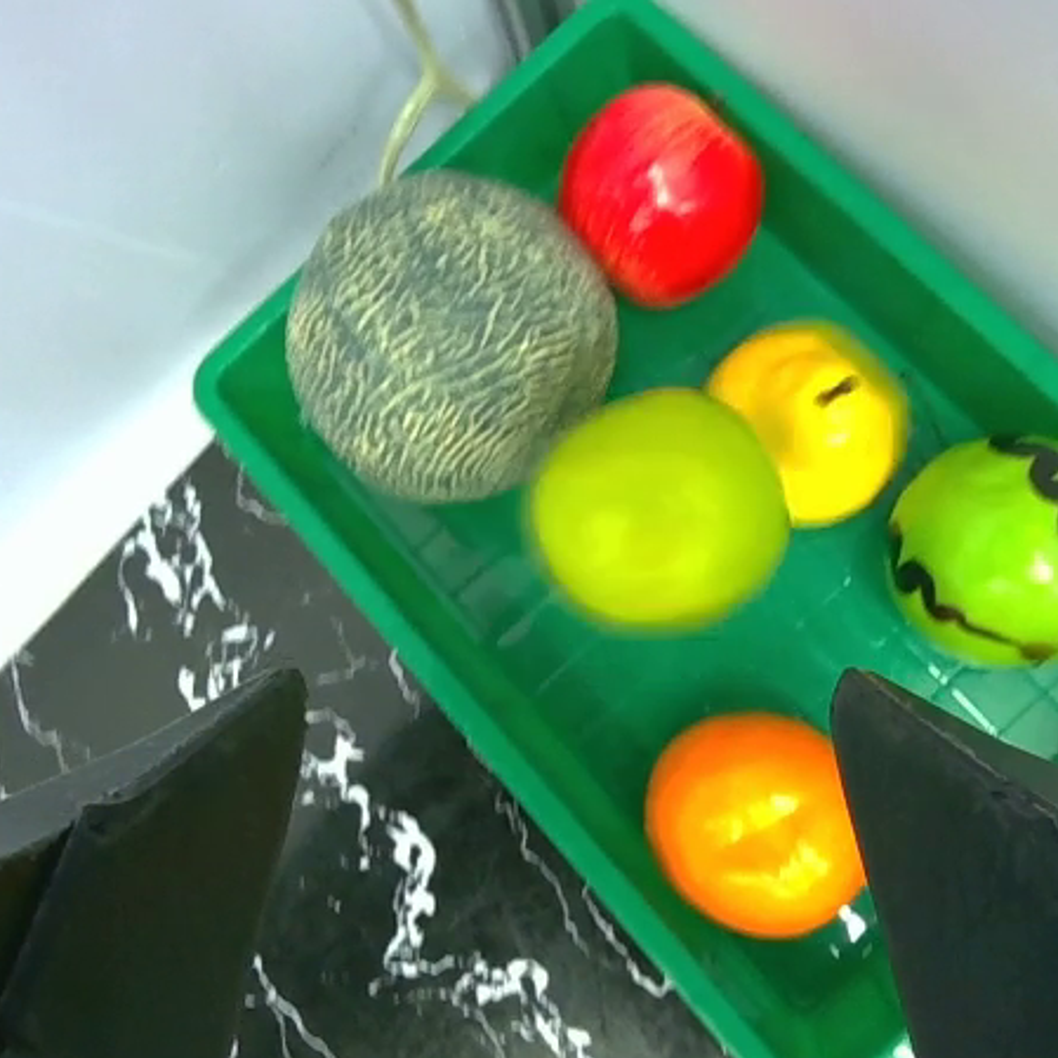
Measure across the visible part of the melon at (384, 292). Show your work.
Actual span ≈ 10.1 cm
Opposite edges: (287, 361), (526, 193)
Span in pixels = √((526 - 287)² + (361 - 193)²) = 292 px
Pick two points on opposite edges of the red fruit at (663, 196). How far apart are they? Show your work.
Actual span ≈ 7.8 cm
Opposite edges: (589, 122), (732, 265)
Span in pixels = √((732 - 589)² + (265 - 122)²) = 202 px
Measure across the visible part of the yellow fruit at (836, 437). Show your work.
Actual span ≈ 7.5 cm
Opposite edges: (767, 330), (875, 498)
Span in pixels = √((875 - 767)² + (498 - 330)²) = 200 px
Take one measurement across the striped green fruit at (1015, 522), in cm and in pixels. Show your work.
Actual span ≈ 7.8 cm
Opposite edges: (1015, 437), (1015, 665)
Span in pixels = 665 - 437 = 228 px
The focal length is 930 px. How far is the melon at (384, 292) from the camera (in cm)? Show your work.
Distance from the camera = focal length · actual span / span in pixels = 930 · 10.1 / 292 = 32.2 cm
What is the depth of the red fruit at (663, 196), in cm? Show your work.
Distance from the camera = focal length · actual span / span in pixels = 930 · 7.8 / 202 = 35.9 cm
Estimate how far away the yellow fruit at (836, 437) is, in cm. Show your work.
Distance from the camera = focal length · actual span / span in pixels = 930 · 7.5 / 200 = 34.9 cm
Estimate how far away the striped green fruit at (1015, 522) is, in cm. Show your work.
Distance from the camera = focal length · actual span / span in pixels = 930 · 7.8 / 228 = 31.8 cm
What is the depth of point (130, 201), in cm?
34.3
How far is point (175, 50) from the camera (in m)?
0.314
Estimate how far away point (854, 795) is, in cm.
14.1
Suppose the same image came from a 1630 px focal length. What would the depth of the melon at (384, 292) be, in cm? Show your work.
Distance from the camera = focal length · actual span / span in pixels = 1630 · 10.1 / 292 = 56.4 cm
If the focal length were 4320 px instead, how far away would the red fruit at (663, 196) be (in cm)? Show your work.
Distance from the camera = focal length · actual span / span in pixels = 4320 · 7.8 / 202 = 166.8 cm
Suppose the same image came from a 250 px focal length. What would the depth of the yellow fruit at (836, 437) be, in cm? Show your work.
Distance from the camera = focal length · actual span / span in pixels = 250 · 7.5 / 200 = 9.4 cm
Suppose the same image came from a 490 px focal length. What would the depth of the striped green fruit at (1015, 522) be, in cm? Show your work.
Distance from the camera = focal length · actual span / span in pixels = 490 · 7.8 / 228 = 16.8 cm
